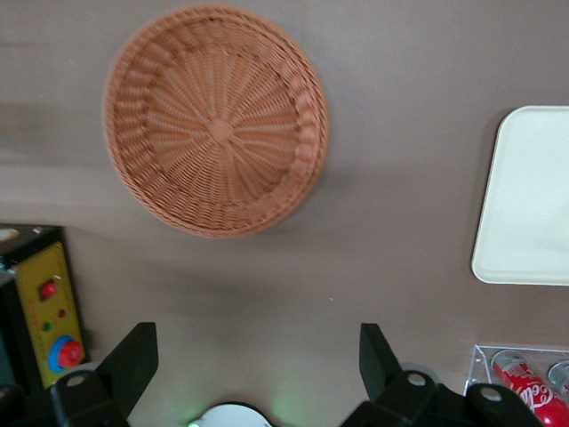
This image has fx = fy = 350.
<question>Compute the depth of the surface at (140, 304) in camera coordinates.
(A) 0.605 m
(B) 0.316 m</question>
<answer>(A)</answer>
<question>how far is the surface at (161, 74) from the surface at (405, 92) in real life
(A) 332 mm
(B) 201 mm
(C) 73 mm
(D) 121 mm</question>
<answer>(A)</answer>
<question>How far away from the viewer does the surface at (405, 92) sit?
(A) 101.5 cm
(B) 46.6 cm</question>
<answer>(B)</answer>
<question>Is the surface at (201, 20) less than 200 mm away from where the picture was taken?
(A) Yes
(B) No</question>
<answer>(B)</answer>
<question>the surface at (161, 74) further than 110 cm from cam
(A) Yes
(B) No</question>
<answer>(B)</answer>
